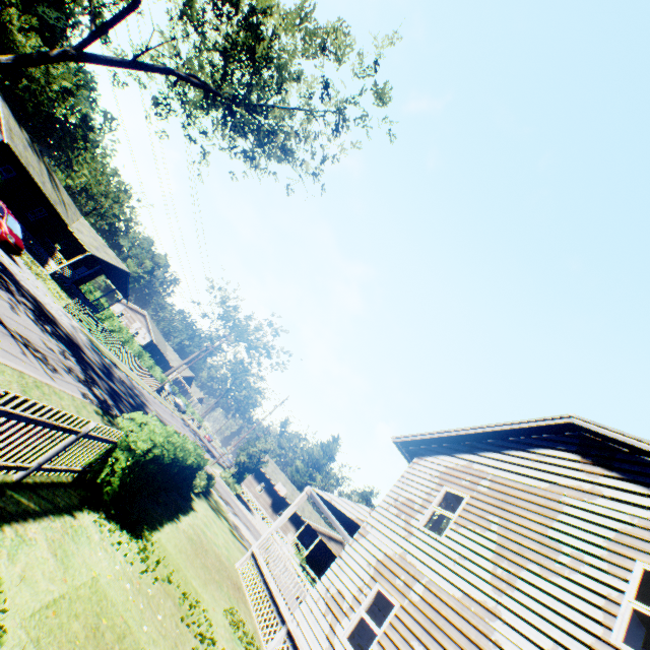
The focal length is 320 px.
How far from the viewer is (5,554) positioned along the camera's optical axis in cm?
409

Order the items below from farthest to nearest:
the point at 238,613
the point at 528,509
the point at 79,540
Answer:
the point at 238,613 > the point at 528,509 > the point at 79,540

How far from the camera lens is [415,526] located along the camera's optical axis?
10102 mm

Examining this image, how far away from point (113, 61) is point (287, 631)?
25.5 m

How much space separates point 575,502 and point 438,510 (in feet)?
12.2

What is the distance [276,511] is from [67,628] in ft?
167

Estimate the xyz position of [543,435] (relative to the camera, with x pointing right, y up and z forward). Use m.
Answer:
(6.78, -3.41, 10.06)

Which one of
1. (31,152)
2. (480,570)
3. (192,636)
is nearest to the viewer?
(192,636)

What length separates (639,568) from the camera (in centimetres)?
617

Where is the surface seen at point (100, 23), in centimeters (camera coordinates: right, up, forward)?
(-1113, 1490, 1608)

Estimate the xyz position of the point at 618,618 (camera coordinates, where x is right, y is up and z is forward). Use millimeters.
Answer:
(5212, -5212, 5781)

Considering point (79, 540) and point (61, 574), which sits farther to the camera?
point (79, 540)

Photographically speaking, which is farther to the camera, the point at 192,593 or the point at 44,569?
the point at 192,593

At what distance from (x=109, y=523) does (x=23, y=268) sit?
76.3 feet

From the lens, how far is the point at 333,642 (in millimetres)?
8594

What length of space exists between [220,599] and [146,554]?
370 centimetres

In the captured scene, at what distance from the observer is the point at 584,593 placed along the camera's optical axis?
6.35 m

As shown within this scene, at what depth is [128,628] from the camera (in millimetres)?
5105

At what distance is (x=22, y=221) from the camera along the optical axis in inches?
1292

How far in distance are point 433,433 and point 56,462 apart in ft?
37.3

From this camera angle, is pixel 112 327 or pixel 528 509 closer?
pixel 528 509

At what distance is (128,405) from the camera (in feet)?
63.4

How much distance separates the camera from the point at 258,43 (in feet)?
51.0
